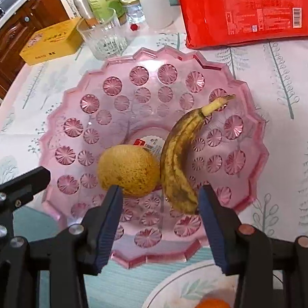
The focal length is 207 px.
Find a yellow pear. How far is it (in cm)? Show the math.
Pixel: (129, 170)
Opposite edges: (97, 166), (159, 174)
Size in the image = sqrt((159 - 97)^2 + (174 - 166)^2) = 63 px
True size ≈ 7.0 cm
Depth = focal length * true size / size in the image = 207 * 7.0 / 63 = 23.0 cm
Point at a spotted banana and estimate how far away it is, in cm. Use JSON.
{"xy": [179, 159], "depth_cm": 23.5}
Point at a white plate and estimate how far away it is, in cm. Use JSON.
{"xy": [176, 291], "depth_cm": 19.7}
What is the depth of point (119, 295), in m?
0.20
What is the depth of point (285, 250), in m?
0.06
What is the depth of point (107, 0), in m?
0.38
